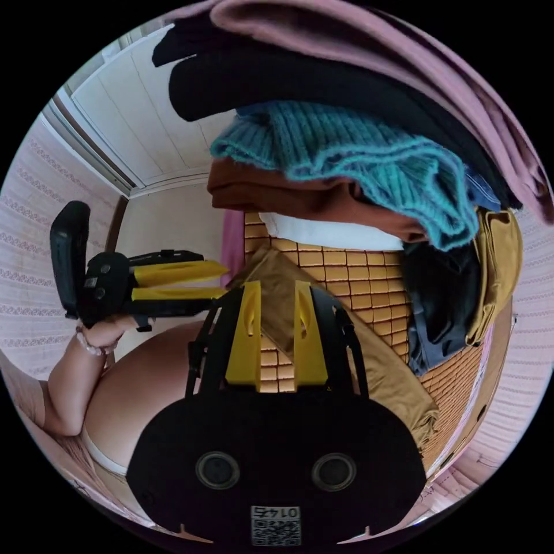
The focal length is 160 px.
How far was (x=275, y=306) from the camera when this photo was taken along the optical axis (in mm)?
290

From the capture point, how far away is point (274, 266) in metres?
0.300

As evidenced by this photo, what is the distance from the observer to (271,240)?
0.307 meters

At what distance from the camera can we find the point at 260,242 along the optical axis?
303 mm

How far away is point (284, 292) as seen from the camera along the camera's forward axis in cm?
29.6
